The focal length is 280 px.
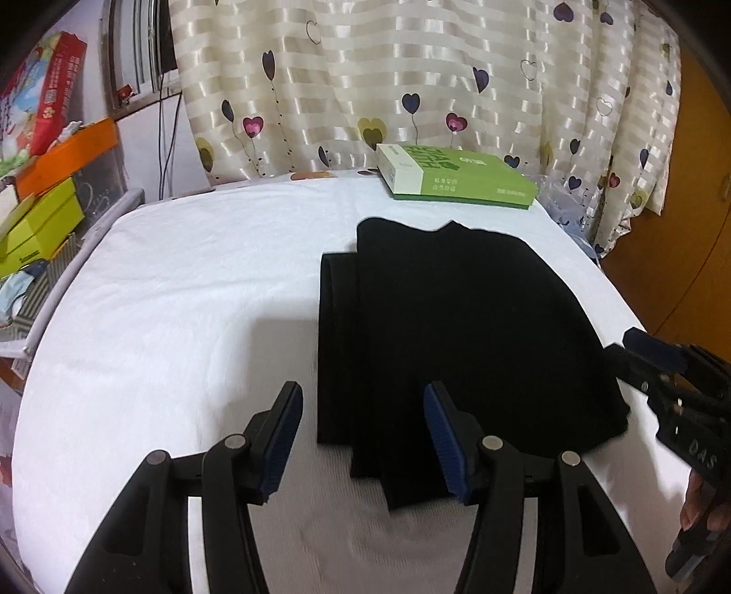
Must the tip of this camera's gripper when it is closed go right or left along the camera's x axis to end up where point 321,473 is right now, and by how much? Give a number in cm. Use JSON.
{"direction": "left", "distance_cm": 2.2}

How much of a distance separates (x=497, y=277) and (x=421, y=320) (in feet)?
0.285

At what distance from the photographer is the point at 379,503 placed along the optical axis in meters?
0.129

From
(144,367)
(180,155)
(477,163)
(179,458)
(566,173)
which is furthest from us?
(566,173)

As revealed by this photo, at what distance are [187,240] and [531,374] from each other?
1.199 feet

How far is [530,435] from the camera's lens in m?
0.122

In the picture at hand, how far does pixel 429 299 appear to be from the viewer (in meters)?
0.181

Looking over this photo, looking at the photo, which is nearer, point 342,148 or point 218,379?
point 218,379

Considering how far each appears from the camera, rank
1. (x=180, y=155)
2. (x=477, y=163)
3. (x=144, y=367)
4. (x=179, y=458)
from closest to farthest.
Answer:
(x=179, y=458) < (x=144, y=367) < (x=477, y=163) < (x=180, y=155)

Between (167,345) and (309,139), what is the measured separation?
0.423 meters

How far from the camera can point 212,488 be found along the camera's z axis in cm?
5.4

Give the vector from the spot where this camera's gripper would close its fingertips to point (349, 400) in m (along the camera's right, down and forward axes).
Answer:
(-0.006, 0.011, 0.015)

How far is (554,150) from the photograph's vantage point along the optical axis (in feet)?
1.566

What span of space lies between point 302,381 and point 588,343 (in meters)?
0.209

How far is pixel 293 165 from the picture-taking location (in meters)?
0.485

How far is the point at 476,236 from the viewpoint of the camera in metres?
0.244

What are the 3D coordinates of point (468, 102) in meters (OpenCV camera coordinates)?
(0.223, -0.438, 0.425)

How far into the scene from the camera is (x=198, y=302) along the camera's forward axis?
0.220 metres

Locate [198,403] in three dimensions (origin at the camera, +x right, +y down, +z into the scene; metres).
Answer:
(-0.109, 0.060, 0.161)

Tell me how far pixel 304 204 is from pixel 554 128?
2.054 ft

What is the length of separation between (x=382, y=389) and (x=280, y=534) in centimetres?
10.1

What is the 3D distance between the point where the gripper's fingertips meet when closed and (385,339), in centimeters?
3.7

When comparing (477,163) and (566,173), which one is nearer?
(477,163)

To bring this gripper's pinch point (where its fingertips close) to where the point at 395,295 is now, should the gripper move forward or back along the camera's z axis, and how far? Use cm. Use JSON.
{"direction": "forward", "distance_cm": 4.7}

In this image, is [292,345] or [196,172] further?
[196,172]

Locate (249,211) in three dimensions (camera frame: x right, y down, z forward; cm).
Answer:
(-14.3, -13.4, 32.6)

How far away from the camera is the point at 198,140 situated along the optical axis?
13.74 inches
